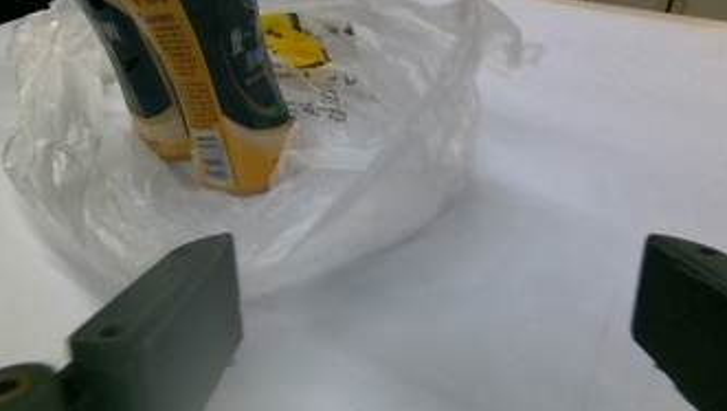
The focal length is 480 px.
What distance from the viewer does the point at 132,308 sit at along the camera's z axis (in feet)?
0.23

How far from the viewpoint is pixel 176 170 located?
290 millimetres

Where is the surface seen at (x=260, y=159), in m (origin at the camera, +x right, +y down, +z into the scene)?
(-0.053, -0.024, 0.251)

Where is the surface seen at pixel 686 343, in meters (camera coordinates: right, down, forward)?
(0.054, 0.023, 0.075)

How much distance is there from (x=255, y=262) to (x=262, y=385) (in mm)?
65

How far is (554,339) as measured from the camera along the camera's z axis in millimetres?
181

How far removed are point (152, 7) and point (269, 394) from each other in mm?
160

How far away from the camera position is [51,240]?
0.858 ft

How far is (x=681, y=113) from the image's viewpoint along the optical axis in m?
0.28

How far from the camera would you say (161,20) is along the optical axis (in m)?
0.20

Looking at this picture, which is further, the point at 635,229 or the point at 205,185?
the point at 205,185

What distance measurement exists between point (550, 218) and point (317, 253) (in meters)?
0.12

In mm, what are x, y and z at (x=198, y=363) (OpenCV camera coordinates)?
(-27, 26, 79)

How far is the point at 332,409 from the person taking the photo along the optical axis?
6.76 inches

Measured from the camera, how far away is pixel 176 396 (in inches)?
2.83

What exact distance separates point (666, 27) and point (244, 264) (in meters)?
0.36

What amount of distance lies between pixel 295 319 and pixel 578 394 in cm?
11.5

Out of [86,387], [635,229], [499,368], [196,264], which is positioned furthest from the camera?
[635,229]

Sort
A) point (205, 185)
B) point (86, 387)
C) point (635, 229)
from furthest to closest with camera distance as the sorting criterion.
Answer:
point (205, 185)
point (635, 229)
point (86, 387)

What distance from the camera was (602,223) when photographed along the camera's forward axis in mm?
223

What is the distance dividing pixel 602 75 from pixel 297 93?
210 millimetres

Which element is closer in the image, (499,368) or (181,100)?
(499,368)

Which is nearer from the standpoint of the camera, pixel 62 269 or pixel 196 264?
pixel 196 264
